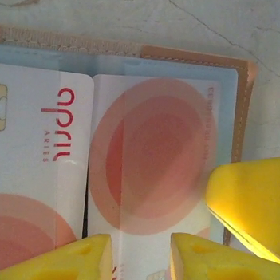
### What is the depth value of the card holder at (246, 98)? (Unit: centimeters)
roughly 14.7 centimeters

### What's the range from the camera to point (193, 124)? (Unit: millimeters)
roughly 112 millimeters

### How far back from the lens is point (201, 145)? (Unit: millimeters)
roughly 117 millimeters

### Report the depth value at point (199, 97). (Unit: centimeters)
roughly 11.2 centimeters

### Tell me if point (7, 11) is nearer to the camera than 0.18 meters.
yes

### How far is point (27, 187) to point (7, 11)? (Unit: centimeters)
roughly 4.7 centimeters

